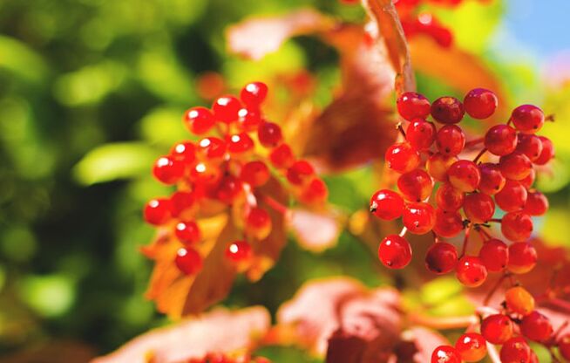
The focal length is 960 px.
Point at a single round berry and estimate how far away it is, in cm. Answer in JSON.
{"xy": [441, 257], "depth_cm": 25.4}
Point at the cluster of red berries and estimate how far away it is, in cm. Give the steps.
Position in the image: (464, 186)
Edges: (458, 278), (471, 90)
Span in the image = √((471 - 458)² + (278 - 90)²) = 188 px
Real span ≈ 5.0 cm
Distance = focal length · real span / span in the image = 960 · 5.0 / 188 = 25.5 cm
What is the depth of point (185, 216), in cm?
30.4
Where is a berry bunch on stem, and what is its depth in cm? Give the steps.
Position in the image: (227, 178)
Edges: (173, 262), (266, 85)
Span in the image = √((266 - 173)² + (262 - 85)²) = 200 px
Real span ≈ 6.2 cm
Distance = focal length · real span / span in the image = 960 · 6.2 / 200 = 29.8 cm
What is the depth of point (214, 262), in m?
0.317
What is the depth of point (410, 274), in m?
0.371
